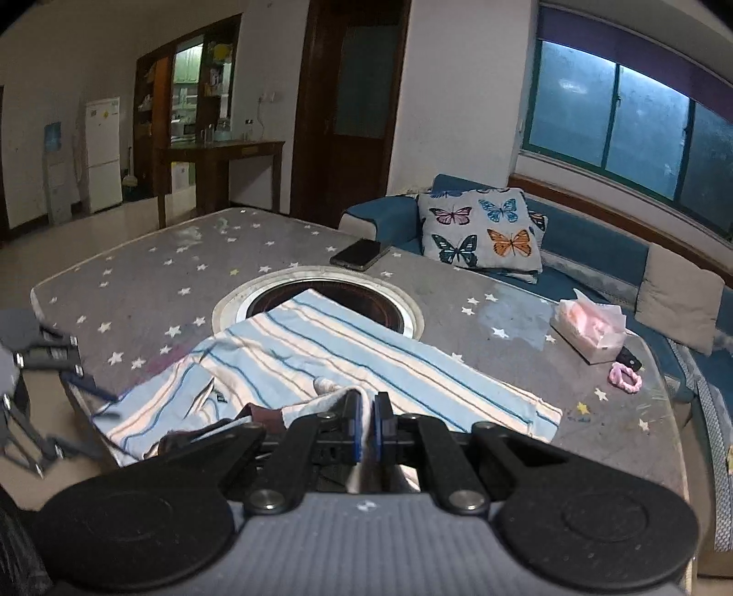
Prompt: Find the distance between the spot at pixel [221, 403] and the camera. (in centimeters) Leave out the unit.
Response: 32.2

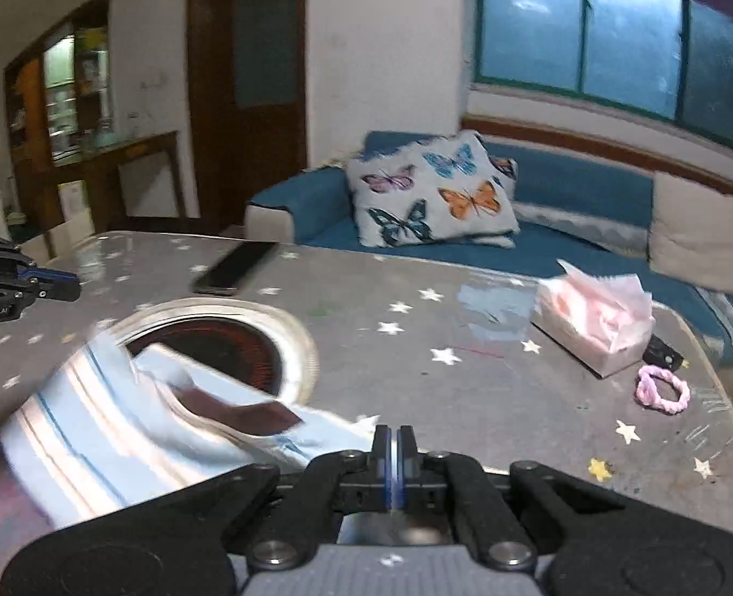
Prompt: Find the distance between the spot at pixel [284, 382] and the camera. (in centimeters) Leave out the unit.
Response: 37.1

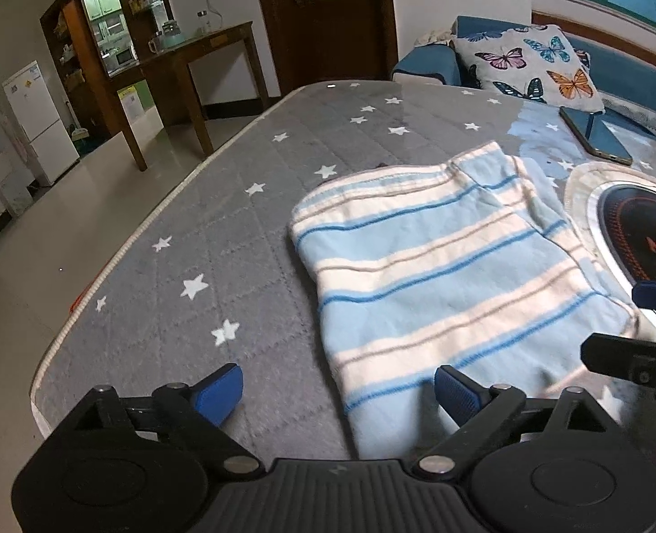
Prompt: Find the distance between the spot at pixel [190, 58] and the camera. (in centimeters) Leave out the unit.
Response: 153.2

